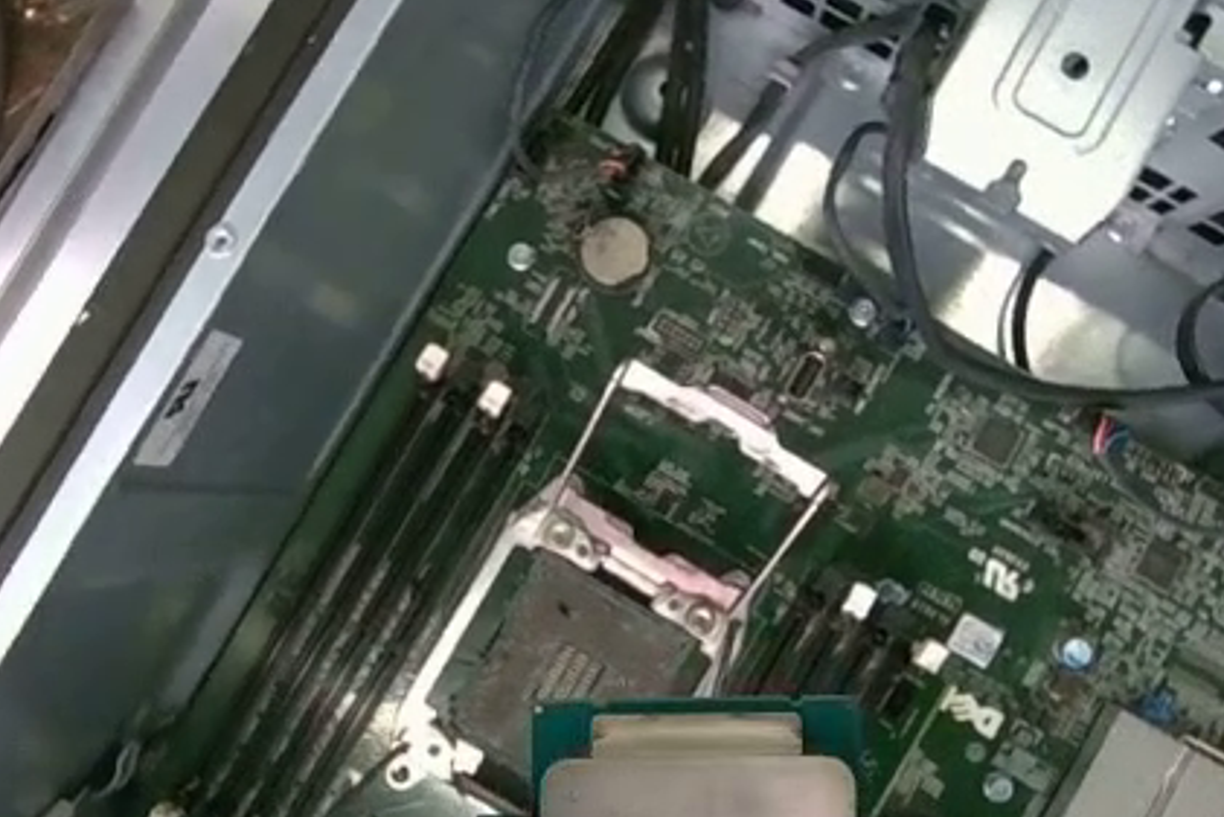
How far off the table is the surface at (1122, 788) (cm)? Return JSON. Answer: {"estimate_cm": 2.5}
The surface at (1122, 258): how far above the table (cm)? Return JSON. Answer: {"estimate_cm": 0.0}
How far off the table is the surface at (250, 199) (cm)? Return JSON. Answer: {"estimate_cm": 16.8}
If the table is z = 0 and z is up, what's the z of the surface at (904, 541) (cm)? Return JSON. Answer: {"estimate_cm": 1.5}
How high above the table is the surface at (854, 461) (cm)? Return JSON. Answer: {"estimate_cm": 1.6}
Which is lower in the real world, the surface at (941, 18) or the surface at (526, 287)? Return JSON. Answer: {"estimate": "surface at (526, 287)"}
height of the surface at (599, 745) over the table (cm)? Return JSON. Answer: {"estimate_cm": 19.2}
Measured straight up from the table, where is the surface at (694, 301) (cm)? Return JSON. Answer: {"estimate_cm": 1.7}
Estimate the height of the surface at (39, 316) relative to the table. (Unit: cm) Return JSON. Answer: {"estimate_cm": 0.0}
